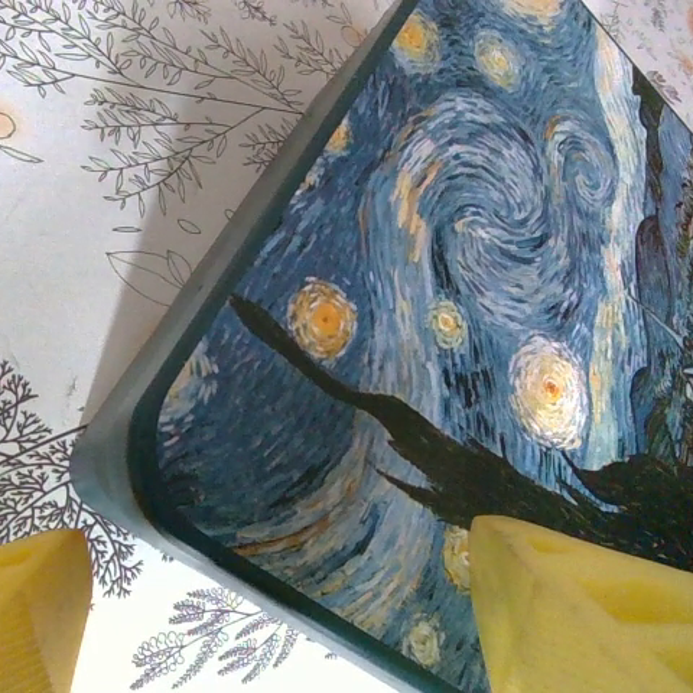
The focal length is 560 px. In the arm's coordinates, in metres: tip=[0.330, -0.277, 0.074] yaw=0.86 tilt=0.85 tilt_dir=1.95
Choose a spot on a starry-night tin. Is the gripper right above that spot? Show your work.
Starry-night tin: pixel (448, 289)
Where the gripper would land: (275, 553)
Error right in the picture: about 0.029 m
Error up in the picture: about 0.046 m
Picture right, in the arm's axes = (cos(yaw), sin(yaw)) = (cos(0.86), sin(0.86)) = (0.652, 0.758)
Picture up, in the arm's axes = (-sin(yaw), cos(yaw)) = (-0.758, 0.652)
Move = error right * picture right + error up * picture up = 0.029 * (0.652, 0.758) + 0.046 * (-0.758, 0.652) = (-0.016, 0.052) m
Target = tip + move = (0.330, -0.277) + (-0.016, 0.052) = (0.314, -0.225) m
Distance to move = sqrt((-0.016)^2 + 0.052^2) = 0.054 m
Lined up (within 0.02 m)? 0.054 >= 0.02, so no
